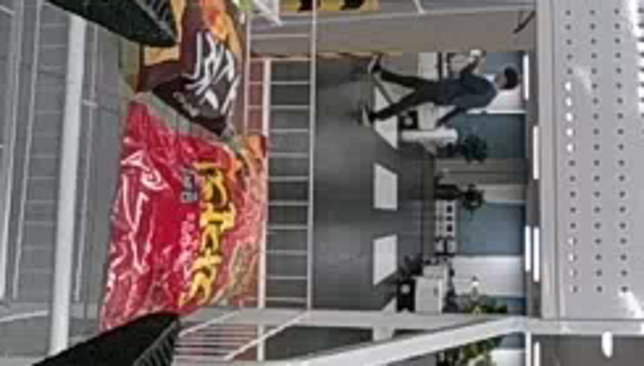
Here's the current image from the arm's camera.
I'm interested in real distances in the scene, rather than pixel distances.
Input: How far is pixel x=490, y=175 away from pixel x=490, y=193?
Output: 0.35 metres.
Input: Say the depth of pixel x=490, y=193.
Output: 10.49 metres.
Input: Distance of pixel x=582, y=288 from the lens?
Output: 0.57 metres.
